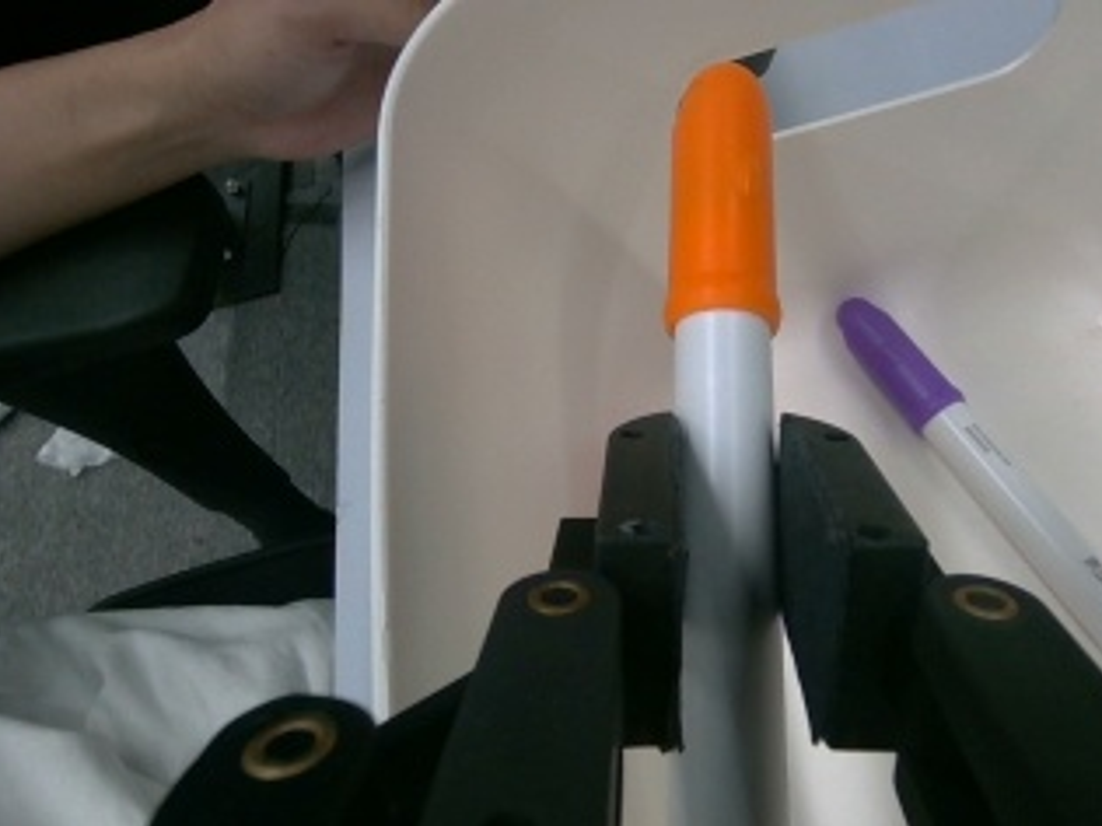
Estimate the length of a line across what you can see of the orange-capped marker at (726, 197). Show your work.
Physical size ≈ 1.8 cm
Edge pixels: (673, 197), (771, 197)
Size in the image = 771 - 673 = 98 px
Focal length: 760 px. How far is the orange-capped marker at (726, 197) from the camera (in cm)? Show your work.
Depth = focal length · physical size / size in the image = 760 · 1.8 / 98 = 14.0 cm
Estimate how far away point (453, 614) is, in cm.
9.6
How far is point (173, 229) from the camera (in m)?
0.298
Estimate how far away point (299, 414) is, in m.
1.121
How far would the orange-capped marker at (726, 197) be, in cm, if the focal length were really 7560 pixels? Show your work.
Depth = focal length · physical size / size in the image = 7560 · 1.8 / 98 = 138.9 cm
